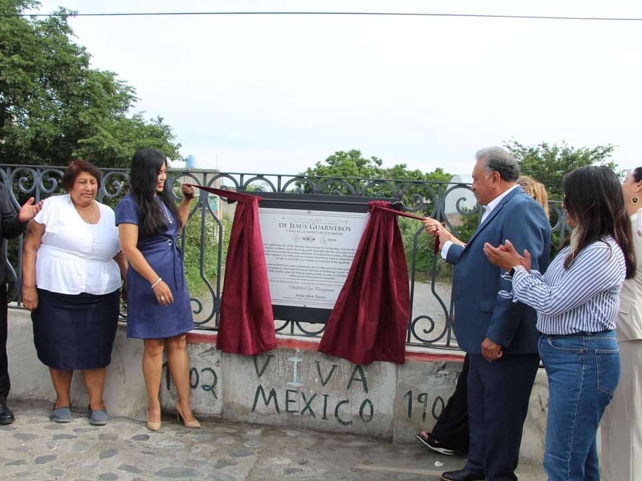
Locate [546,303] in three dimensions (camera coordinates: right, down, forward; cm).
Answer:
(95, 27, 235)

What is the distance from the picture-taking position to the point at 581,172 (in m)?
2.39

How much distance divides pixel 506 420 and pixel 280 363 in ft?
5.48

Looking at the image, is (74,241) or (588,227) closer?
(588,227)

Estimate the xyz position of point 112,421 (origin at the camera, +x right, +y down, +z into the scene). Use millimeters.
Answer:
(-1501, 1304, 3985)

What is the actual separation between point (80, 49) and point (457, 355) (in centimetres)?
2127

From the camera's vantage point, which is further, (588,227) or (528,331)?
(528,331)

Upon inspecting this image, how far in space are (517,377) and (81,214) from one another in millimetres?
2941

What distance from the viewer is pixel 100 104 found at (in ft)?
66.2

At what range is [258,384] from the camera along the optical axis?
13.2ft

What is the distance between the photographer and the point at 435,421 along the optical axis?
3.82m

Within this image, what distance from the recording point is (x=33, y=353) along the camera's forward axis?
429cm

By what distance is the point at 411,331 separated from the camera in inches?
154

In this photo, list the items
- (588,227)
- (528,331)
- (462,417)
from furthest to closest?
(462,417), (528,331), (588,227)

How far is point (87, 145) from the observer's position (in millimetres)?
18310

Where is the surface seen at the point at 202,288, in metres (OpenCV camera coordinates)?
(-1.50, 0.62, 7.06)

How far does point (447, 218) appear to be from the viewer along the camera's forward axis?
3.84 meters

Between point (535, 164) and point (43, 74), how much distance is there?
18.4 m

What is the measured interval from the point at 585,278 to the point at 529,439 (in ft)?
5.94

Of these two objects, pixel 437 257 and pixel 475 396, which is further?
pixel 437 257

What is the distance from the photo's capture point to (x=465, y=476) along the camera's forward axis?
3.22 m

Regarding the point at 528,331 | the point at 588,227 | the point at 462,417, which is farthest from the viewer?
the point at 462,417

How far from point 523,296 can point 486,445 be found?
0.99 metres
